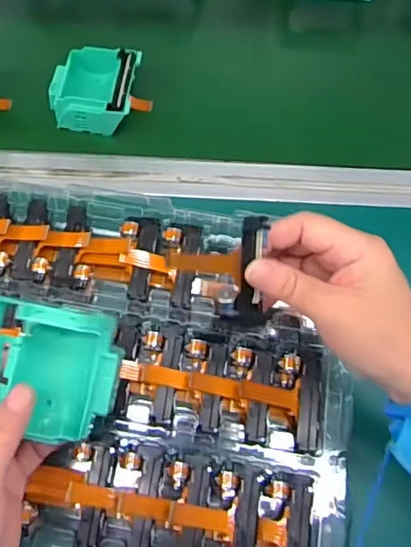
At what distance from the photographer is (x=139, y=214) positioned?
16.34 inches

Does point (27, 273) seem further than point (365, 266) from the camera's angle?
Yes

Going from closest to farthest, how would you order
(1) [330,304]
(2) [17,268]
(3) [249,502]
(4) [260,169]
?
1. (1) [330,304]
2. (3) [249,502]
3. (2) [17,268]
4. (4) [260,169]

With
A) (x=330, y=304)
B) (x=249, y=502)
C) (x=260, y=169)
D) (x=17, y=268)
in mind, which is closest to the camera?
(x=330, y=304)

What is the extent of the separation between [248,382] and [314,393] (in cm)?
4.8

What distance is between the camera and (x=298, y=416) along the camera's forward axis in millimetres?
382

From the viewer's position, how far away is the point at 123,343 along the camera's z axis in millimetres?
385

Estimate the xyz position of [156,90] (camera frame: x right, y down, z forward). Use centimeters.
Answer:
(-5.4, -19.6, 54.2)

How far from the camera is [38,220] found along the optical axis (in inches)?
16.01

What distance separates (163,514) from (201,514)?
0.02 metres

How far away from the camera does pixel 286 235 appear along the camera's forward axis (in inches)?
12.11

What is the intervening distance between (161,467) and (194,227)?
17.6 cm

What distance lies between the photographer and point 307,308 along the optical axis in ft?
0.99

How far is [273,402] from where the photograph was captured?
37.8cm

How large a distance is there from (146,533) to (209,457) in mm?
62

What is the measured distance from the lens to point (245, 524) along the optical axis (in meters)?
0.35

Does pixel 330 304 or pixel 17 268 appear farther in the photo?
pixel 17 268

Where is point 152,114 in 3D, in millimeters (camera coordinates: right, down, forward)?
(-58, -173, 549)

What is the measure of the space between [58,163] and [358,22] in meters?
0.37

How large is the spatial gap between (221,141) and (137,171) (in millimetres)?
129

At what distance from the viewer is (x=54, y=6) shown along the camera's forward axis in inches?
21.70

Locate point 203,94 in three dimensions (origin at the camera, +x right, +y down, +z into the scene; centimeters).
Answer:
(-0.3, -19.1, 54.5)

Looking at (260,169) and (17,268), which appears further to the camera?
(260,169)
